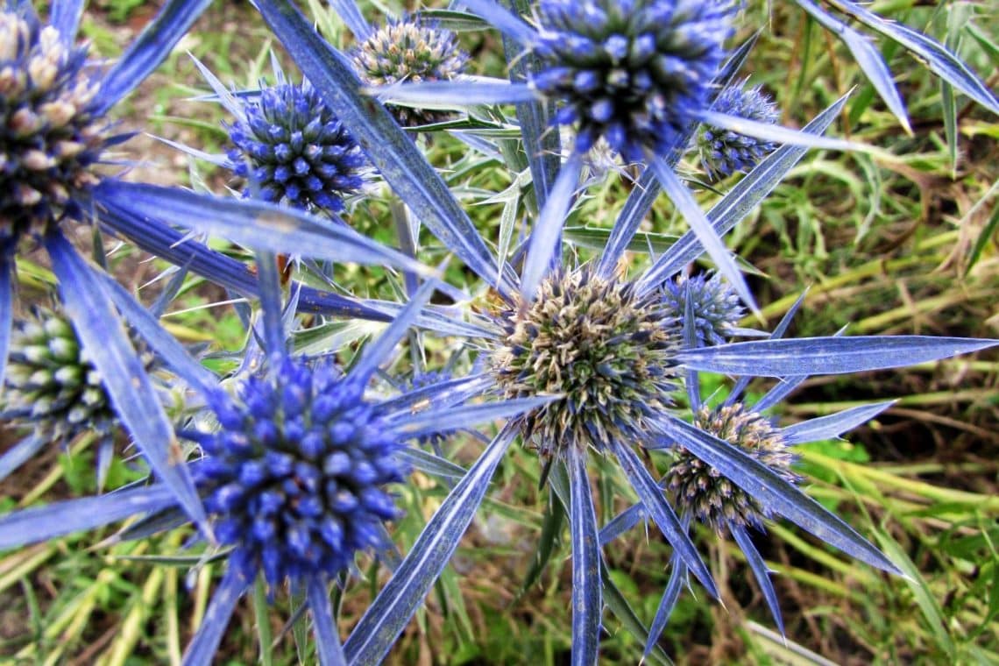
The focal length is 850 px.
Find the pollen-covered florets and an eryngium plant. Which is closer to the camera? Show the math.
Pollen-covered florets: pixel (298, 473), depth ≈ 8.1 cm
Eryngium plant: pixel (293, 149), depth ≈ 11.0 cm
Compare the depths: 8.1 < 11.0
Closer to the camera: pollen-covered florets
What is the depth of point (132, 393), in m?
0.079
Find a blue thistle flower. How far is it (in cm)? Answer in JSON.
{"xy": [732, 485], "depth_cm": 11.6}
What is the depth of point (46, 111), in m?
0.080
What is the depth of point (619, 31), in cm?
8.2
